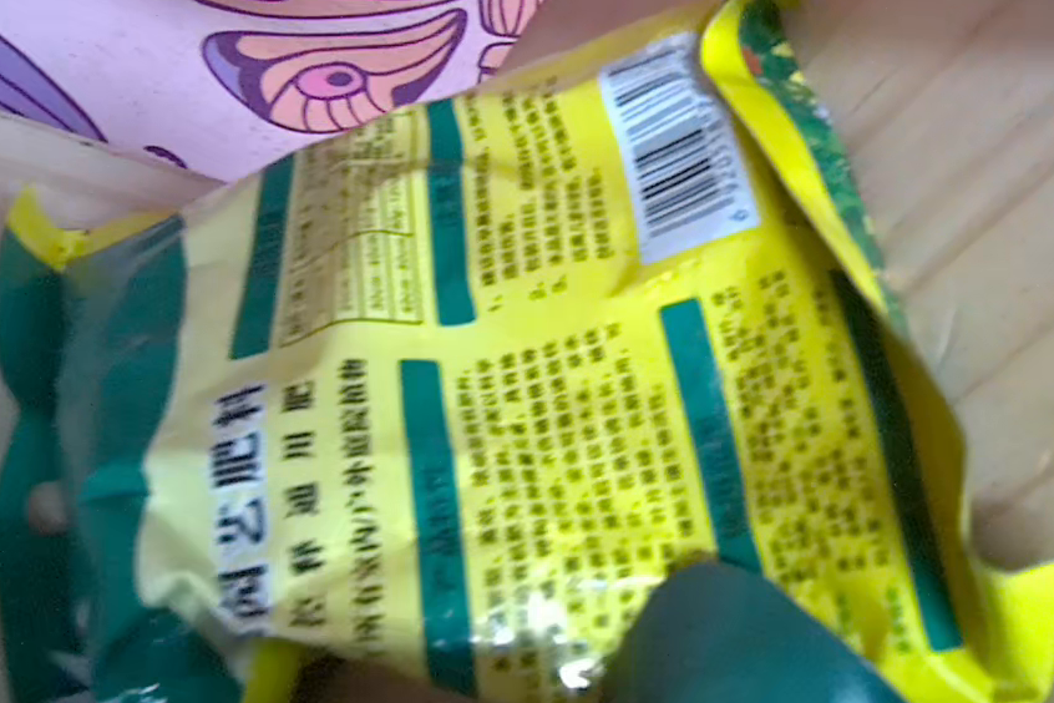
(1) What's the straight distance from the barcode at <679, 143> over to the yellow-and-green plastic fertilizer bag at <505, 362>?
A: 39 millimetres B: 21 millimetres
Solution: A
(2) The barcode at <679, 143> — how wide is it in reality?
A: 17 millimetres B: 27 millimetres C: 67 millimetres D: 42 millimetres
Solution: A
